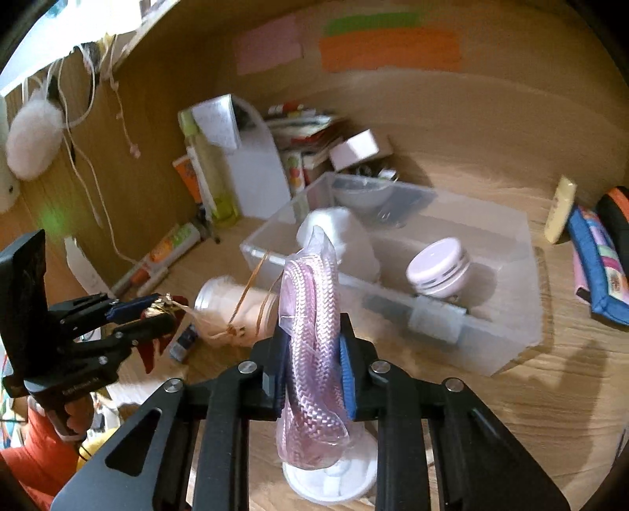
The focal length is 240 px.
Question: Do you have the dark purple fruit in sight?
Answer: No.

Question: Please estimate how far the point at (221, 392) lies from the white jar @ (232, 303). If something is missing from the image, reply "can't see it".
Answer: 13.4 centimetres.

